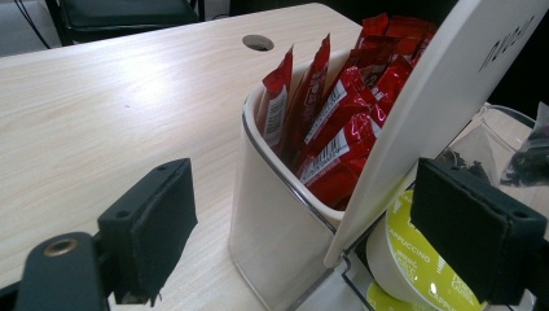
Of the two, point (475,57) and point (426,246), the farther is point (426,246).
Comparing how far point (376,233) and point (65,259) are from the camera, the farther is point (376,233).
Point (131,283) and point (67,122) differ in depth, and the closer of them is point (131,283).
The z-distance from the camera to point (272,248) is 14.2 centimeters.
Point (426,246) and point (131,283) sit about 11.4 centimeters from each other.
